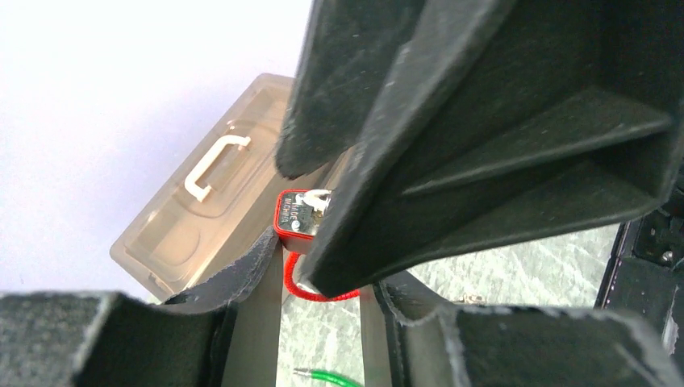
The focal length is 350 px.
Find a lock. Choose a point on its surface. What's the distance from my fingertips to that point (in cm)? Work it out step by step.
Where the fingertips would meet: at (326, 236), depth ≈ 14.9 cm
Lock: at (302, 203), depth ≈ 12.7 cm
Ahead = object depth - fingertip depth = 12.7 - 14.9 = -2.2 cm
Right of the fingertips ≈ -0.8 cm
Down from the fingertips ≈ -1.5 cm
Total distance = √(ahead² + right² + down²) = √((-2.2)² + (-0.8)² + (-1.5)²) = 2.8 cm
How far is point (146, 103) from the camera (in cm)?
60.5
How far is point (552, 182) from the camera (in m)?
0.080
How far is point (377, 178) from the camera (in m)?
0.064
